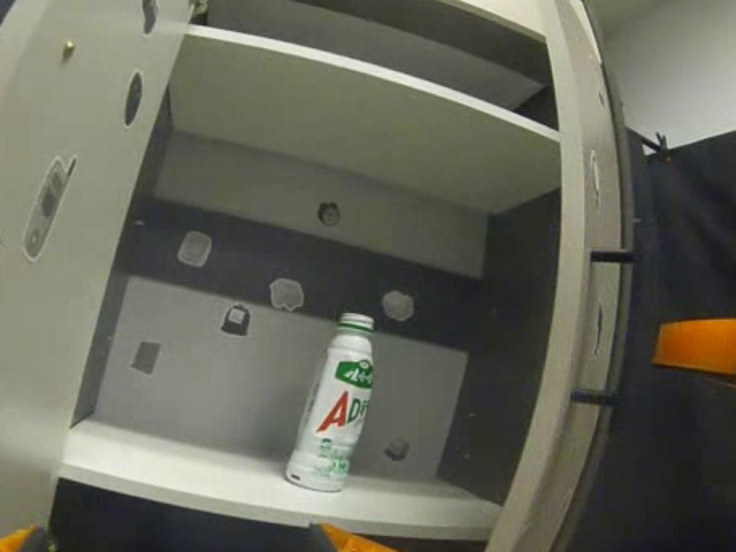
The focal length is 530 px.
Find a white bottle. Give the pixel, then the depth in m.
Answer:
(331, 423), 0.484 m

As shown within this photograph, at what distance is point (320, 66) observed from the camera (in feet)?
1.498

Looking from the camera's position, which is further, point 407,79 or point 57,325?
point 407,79

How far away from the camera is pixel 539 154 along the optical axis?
0.573m

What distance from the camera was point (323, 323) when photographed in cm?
69.6

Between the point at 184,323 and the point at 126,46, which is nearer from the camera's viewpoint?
the point at 126,46

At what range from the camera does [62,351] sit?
0.254 meters

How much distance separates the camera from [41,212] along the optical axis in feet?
0.578

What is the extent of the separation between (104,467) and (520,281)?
0.559m

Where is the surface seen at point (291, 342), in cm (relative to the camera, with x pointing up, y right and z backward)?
(-10.1, -10.0, -67.5)

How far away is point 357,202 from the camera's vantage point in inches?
29.05

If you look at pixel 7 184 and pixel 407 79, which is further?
pixel 407 79

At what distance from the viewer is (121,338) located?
593 mm

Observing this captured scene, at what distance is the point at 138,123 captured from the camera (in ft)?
1.053

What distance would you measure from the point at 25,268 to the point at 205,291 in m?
0.478

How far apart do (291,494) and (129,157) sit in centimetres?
35.5

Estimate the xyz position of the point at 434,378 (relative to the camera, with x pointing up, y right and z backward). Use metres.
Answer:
(-0.166, 0.105, -0.748)

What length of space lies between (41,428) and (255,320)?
429 millimetres
